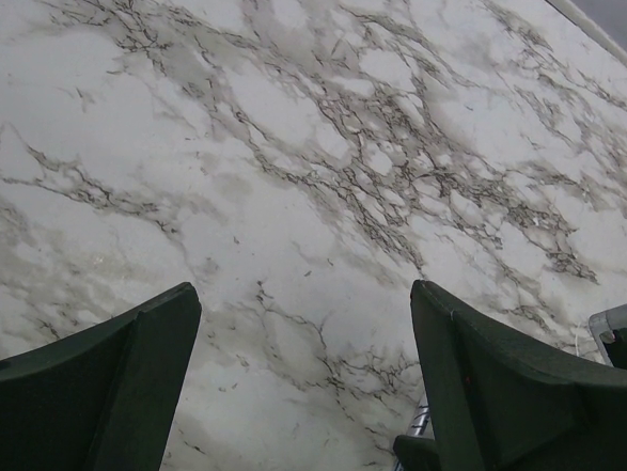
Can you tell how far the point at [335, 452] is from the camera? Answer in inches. 10.7
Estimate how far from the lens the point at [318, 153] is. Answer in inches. 13.0
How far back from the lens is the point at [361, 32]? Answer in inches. 15.0
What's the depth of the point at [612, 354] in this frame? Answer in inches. 6.5
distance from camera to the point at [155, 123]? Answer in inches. 11.4
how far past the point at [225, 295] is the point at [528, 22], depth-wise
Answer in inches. 8.1
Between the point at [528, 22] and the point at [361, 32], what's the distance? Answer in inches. 9.4
